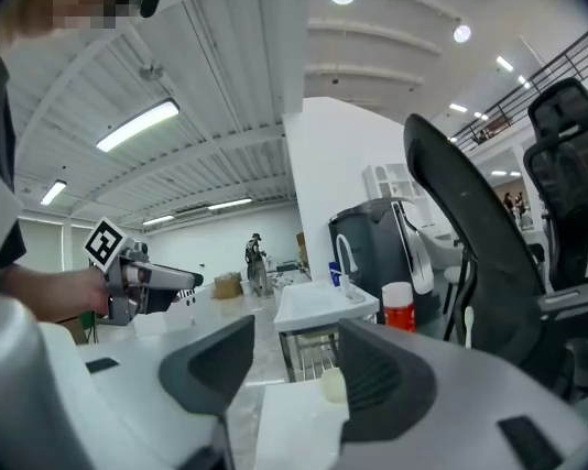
**What depth does the camera see the pale cup near (333, 385) at?**
about 29 cm

**Where along the depth axis is the point at (352, 118), counting from the camera?**
about 270 cm

**Which one is farther, camera-wise: the point at (271, 178) or the point at (258, 294)?**
the point at (258, 294)

**I'd like the distance from the camera to the point at (305, 367).**
about 127 cm

**depth check: the point at (401, 142) beyond the point at (323, 82)? Reply YES or NO.**
NO

